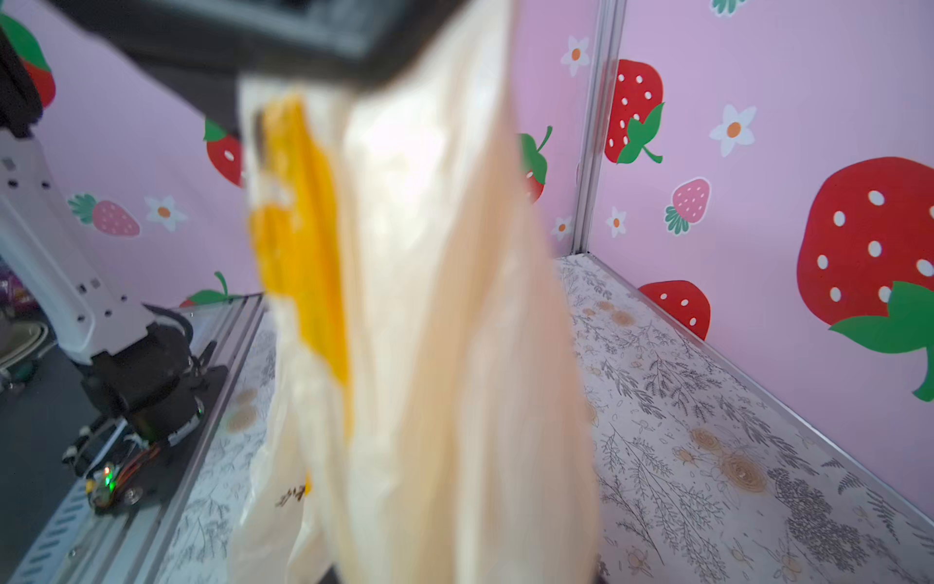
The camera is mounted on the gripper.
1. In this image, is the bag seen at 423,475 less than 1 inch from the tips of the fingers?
no
